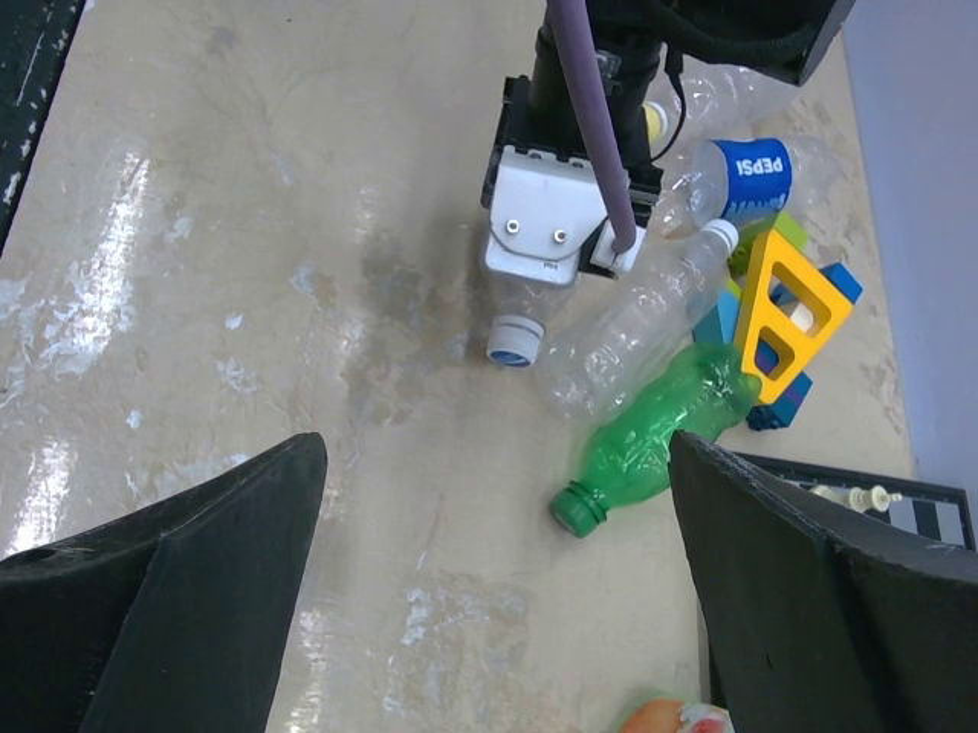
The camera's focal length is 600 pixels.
Along the approach direction, how far is the green bottle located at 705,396 past the fingertips? Measure in millimetres. Reply in plain English. The fingertips would come level with the green bottle after a forward move of 154 mm.
How far ahead of the fingertips, along the approach axis, is the white bottle cap located at 514,336? Measure in millimetres. Reply in plain English. Depth-wise, along the approach, the white bottle cap located at 514,336 lies in front of the fingers by 170 mm.
Need to know: does aligning with the green bottle require a leftward move of the jaws? Return a boolean. false
sideways move needed to align with the white bottle cap located at 514,336? Measure in millimetres. Reply in plain English. Laterally, the white bottle cap located at 514,336 lies away from the gripper tips by 9 mm to the right.
